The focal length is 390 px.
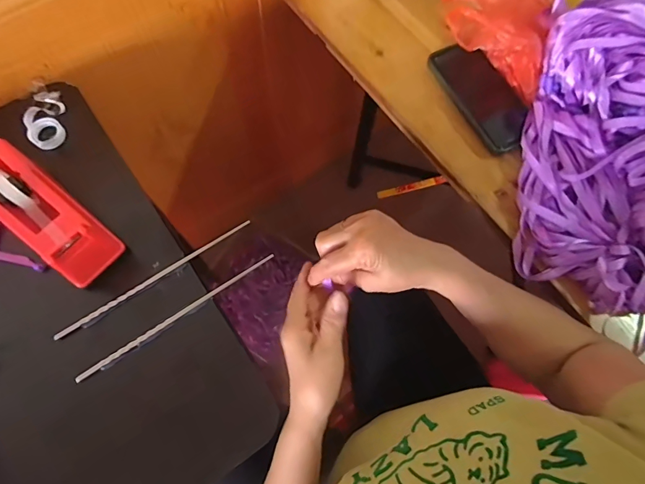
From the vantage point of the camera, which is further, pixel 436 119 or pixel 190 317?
pixel 436 119

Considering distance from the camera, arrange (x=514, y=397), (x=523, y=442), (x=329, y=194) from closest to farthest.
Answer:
1. (x=523, y=442)
2. (x=514, y=397)
3. (x=329, y=194)

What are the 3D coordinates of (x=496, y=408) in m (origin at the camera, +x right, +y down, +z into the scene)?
(0.141, 0.135, 0.316)

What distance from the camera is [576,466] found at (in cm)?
23.9

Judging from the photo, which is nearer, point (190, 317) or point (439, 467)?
point (439, 467)

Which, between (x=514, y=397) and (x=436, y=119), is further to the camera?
(x=436, y=119)

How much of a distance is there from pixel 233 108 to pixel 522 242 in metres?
0.634

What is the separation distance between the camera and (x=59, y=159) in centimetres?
47.0

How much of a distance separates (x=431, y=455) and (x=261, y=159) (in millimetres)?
787

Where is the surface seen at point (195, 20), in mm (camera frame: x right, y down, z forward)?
(-191, -332, 596)

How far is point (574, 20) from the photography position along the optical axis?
46.3cm

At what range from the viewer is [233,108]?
32.96 inches

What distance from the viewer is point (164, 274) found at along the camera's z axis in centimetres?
41.5

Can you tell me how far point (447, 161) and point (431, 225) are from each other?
2.891 ft

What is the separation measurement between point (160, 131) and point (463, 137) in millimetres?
540

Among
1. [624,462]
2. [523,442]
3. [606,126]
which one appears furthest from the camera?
[606,126]

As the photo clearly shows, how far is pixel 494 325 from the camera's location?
15.46 inches

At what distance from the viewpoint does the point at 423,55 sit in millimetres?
551

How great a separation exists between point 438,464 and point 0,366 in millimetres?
426

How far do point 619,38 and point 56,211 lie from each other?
625 millimetres

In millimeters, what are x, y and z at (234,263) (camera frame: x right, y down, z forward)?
(-249, 63, 1095)

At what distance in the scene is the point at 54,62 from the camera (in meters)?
0.514

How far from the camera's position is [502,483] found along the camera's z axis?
0.827ft
